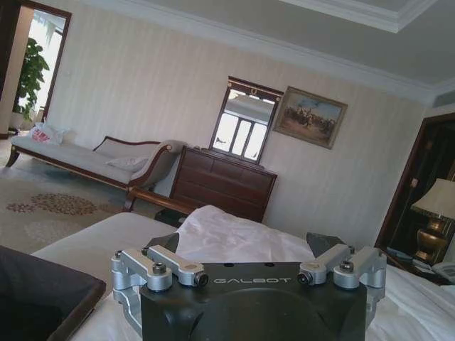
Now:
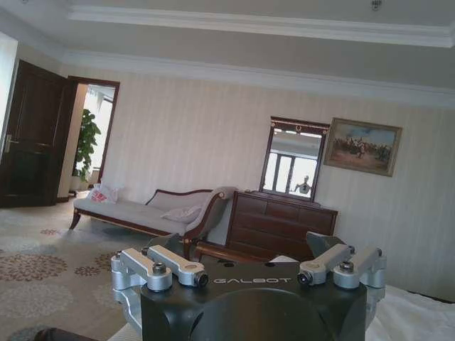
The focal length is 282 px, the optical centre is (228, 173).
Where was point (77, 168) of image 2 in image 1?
[20, 104]
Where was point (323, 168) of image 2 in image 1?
[272, 133]
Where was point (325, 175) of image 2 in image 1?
[272, 141]
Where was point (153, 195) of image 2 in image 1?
[102, 141]
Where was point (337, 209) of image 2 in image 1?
[277, 173]
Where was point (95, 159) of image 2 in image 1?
[42, 97]
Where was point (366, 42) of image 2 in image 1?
[324, 14]
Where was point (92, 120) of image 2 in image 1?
[39, 53]
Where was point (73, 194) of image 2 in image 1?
[14, 132]
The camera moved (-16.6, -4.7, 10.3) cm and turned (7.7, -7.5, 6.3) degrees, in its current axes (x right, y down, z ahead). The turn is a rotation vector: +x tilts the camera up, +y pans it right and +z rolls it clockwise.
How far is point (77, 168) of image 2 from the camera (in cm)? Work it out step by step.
Match in image 1: (20, 104)
Lens distortion: small
Without the rotation = (20, 104) rotated by (-7.7, 7.5, -6.3) degrees = (72, 166)
Disparity in x = 72 - 77 = -5 px, too small to triangulate
Depth by eye ≈ 494.4 cm
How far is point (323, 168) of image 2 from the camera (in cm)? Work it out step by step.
Match in image 1: (272, 133)
Lens distortion: small
Without the rotation = (272, 133) rotated by (-7.7, 7.5, -6.3) degrees = (307, 164)
Disparity in x = 307 - 323 = -16 px
Pixels from centre = 307 - 228 = 79 px
Depth = (focal length × move right - pixels from centre × move ahead) / disparity = (282 × (-16.6) - 79 × 10.3) / (-16) = (-4681.2 - 813.7) / (-16) = -5494.9 / (-16) = 343.4 cm
